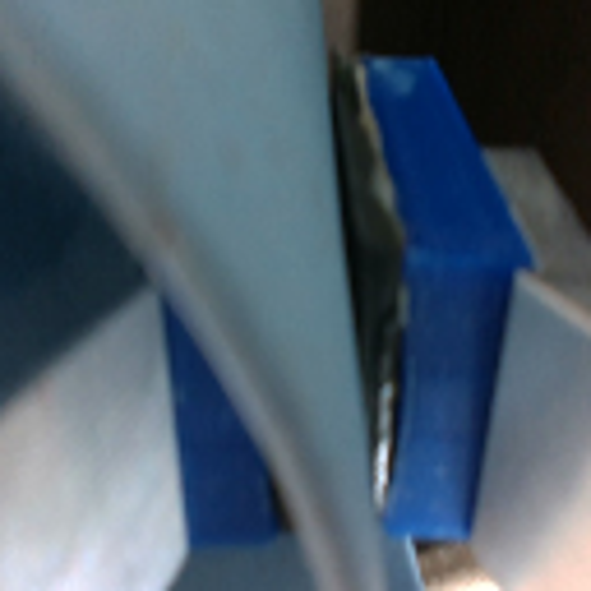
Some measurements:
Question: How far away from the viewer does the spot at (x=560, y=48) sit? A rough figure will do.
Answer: Along the camera's viewing axis, the spot at (x=560, y=48) is 60 cm out.

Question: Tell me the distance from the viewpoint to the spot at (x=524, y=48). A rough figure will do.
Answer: Seen from the camera, the spot at (x=524, y=48) lies at a depth of 59 cm.

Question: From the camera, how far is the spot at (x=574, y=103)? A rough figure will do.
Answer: The spot at (x=574, y=103) has a depth from the camera of 62 cm.

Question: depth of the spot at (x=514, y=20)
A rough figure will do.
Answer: The camera sees the spot at (x=514, y=20) at a depth of 58 cm.

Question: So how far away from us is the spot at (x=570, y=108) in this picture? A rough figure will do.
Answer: The camera is separated from the spot at (x=570, y=108) by 62 cm.

